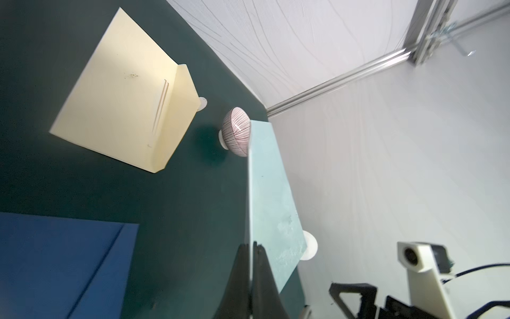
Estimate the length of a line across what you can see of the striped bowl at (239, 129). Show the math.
Actual size ≈ 10.2 cm
Opposite edges: (232, 151), (237, 107)
Size in the image = √((237 − 232)² + (151 − 107)²) = 44 px
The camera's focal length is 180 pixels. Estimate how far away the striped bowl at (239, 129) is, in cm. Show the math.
Distance from the camera = focal length × actual size / size in the image = 180 × 10.2 / 44 = 41.7 cm
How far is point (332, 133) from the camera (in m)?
0.710
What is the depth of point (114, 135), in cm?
21.8
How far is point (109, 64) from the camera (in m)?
0.235
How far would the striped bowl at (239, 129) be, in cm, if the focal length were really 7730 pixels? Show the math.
Distance from the camera = focal length × actual size / size in the image = 7730 × 10.2 / 44 = 1792.0 cm
